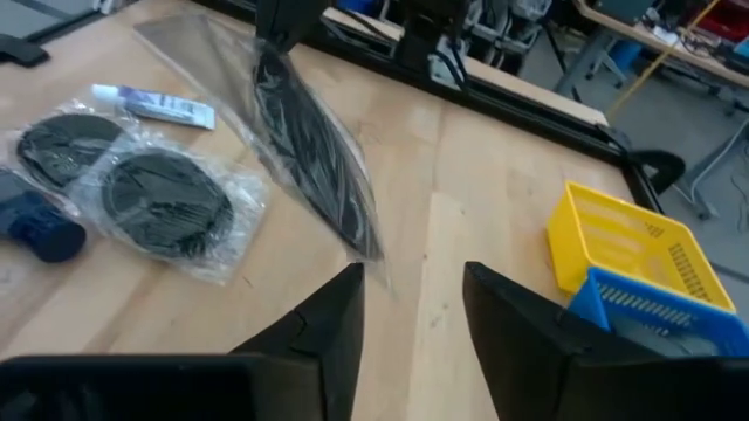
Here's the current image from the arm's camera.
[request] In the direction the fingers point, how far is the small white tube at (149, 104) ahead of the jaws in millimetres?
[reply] 255 mm more.
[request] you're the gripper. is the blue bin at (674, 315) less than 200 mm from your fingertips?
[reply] Nope
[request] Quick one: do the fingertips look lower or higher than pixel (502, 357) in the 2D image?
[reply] The fingertips are higher in the 2D image.
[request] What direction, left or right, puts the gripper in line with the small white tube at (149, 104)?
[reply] Left, as far as I can tell.
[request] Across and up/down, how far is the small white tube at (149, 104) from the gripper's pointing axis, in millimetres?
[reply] It's 217 mm to the left and 28 mm up in the gripper's frame.
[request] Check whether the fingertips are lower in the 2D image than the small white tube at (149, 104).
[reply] Yep.
